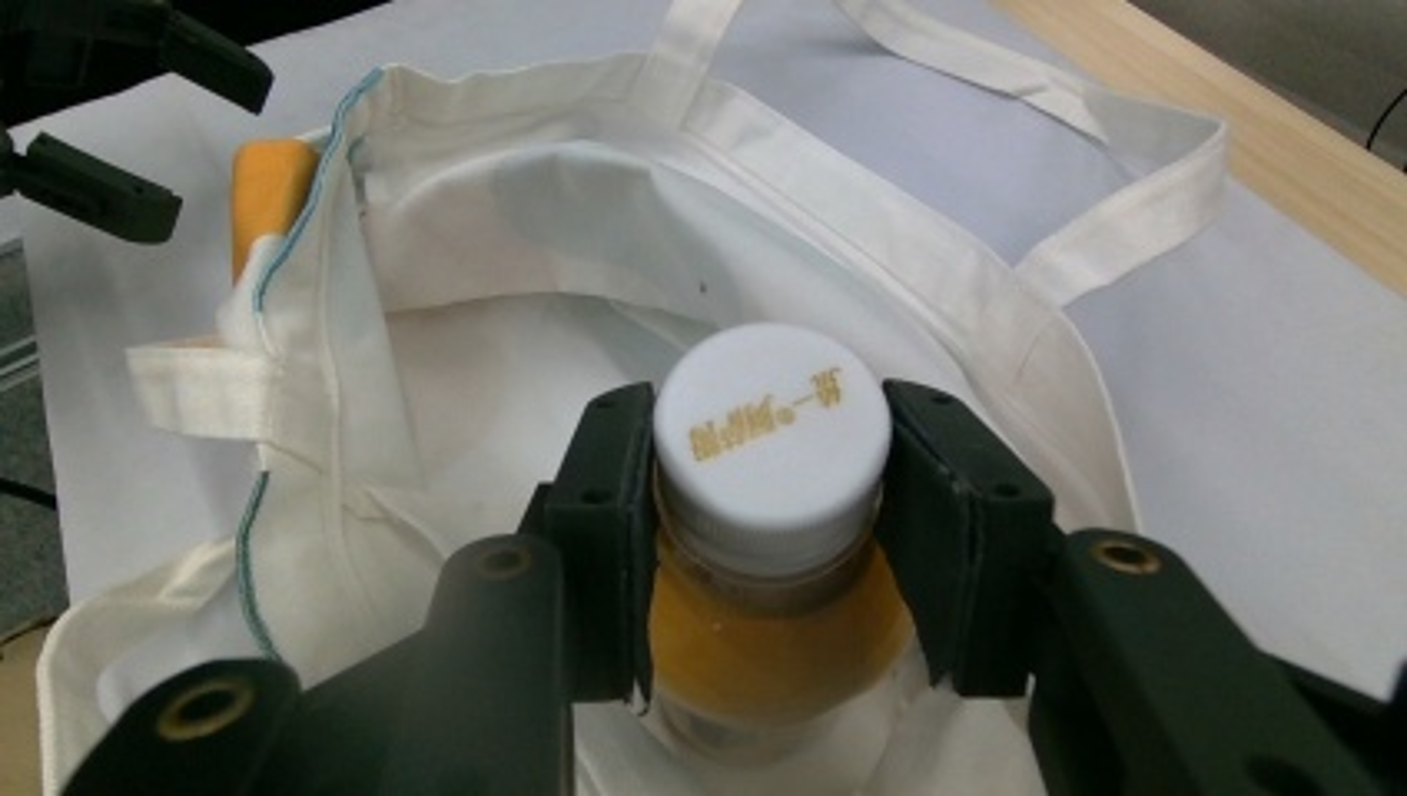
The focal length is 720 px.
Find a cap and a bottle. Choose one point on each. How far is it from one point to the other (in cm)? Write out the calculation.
Cap: pixel (768, 406), depth ≈ 9.4 cm
Bottle: pixel (778, 615), depth ≈ 10.2 cm
Offset in the image plane ≈ 3.0 cm
Depth offset = 10.2 - 9.4 = 0.8 cm
Distance = sqrt(offset in the image plane^2 + depth offset^2) = sqrt(3.0^2 + 0.8^2) = 3.1 cm
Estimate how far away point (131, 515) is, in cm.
26.8
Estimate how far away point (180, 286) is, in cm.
32.2
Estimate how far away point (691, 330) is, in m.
0.28
